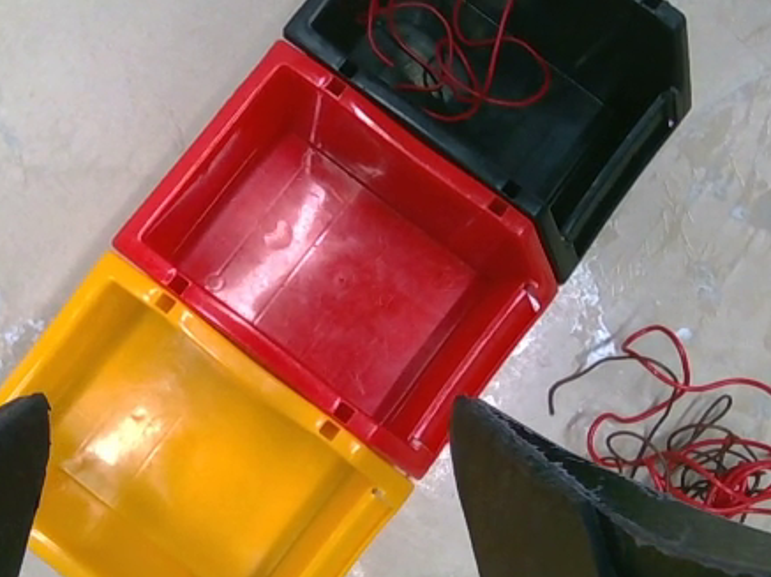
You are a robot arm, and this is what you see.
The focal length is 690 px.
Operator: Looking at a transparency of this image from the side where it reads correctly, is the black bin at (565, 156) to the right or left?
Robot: right
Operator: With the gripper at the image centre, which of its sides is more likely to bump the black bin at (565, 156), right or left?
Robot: right
